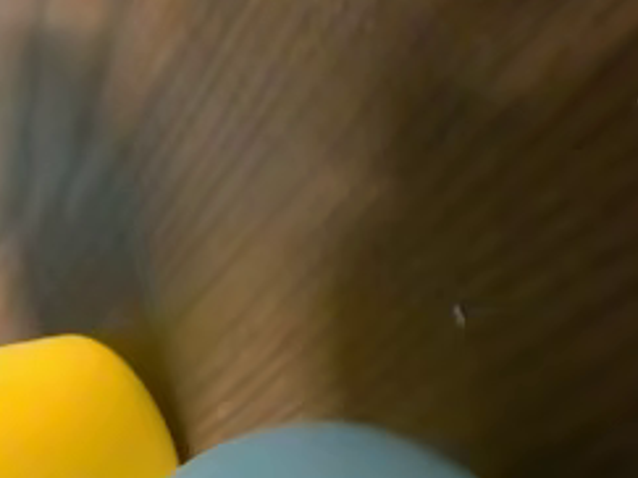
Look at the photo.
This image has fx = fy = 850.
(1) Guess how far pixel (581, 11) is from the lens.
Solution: 3.8 in
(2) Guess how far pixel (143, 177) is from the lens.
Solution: 6.1 in
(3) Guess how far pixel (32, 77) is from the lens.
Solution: 6.9 in
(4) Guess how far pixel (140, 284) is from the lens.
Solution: 6.5 in
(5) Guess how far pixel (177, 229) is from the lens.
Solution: 6.0 in
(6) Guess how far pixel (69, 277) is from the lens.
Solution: 7.3 in
